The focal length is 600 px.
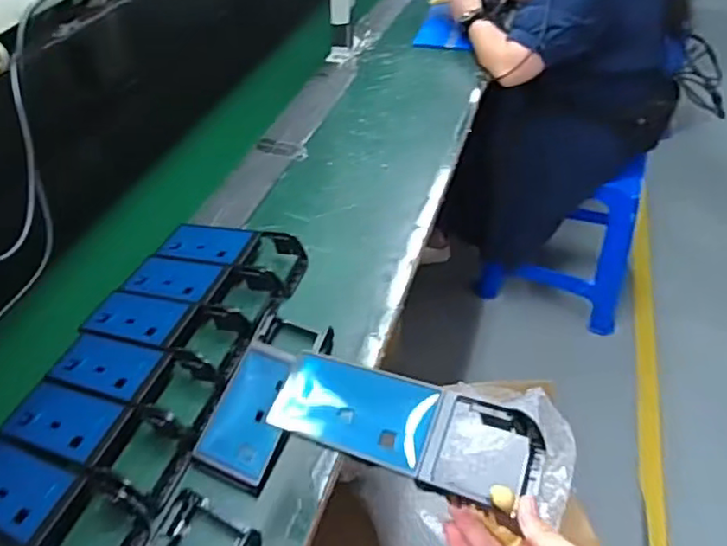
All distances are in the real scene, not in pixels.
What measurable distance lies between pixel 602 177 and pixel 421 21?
57.2 centimetres

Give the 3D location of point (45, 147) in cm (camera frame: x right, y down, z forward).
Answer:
(-96.4, -37.6, 165.7)

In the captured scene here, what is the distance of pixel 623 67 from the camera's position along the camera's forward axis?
4.436 feet

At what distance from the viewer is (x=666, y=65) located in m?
1.424

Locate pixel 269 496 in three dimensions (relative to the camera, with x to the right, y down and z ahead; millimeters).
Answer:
(-97, 216, 616)

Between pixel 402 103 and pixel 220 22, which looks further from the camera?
pixel 220 22

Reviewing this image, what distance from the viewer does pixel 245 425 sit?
0.648 metres

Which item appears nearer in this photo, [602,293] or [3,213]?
[3,213]

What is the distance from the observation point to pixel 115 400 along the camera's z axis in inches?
25.79

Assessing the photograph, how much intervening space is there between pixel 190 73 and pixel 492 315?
139.2 centimetres

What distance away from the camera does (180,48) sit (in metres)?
2.152

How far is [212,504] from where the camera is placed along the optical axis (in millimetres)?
601

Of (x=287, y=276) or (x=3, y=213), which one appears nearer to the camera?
(x=3, y=213)

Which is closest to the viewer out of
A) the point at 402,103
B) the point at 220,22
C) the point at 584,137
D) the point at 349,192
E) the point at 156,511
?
the point at 156,511

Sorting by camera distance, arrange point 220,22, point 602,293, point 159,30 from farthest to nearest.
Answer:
point 220,22 → point 159,30 → point 602,293

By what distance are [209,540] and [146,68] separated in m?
1.865

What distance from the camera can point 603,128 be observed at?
1.481m

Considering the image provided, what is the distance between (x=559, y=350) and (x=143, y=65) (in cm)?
162.9

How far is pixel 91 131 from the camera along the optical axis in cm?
183.4

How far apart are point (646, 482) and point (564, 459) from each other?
21.80 inches

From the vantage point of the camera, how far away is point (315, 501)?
2.044 feet

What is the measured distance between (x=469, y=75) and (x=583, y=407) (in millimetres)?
1029

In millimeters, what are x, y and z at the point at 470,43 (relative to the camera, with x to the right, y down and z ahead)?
(232, -518, 1387)
